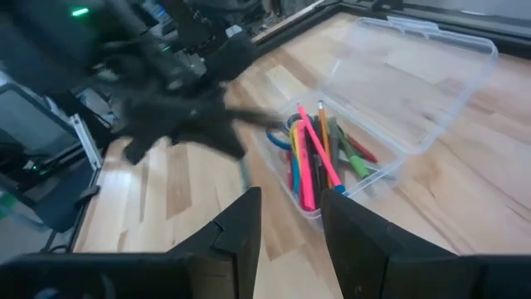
[request] Measure the sideways offset of the pink pen seen at x=309, y=202 from the jaws.
(a) 0.036 metres left
(b) 0.036 metres right
[reply] b
[request] Is the orange pencil seen at x=321, y=109 still farther away than 0.2 metres along the line the tool tip is pointing?
(a) Yes
(b) No
[reply] a
[request] Is the orange pencil seen at x=321, y=109 left or right of the gripper, and by how much?
(a) 0.069 metres right
(b) 0.069 metres left
[reply] a
[request] From the tips of the fingers, how far forward along the approach axis is the pink pen seen at x=309, y=202?
(a) 0.091 metres
(b) 0.050 metres
(c) 0.165 metres
[reply] c
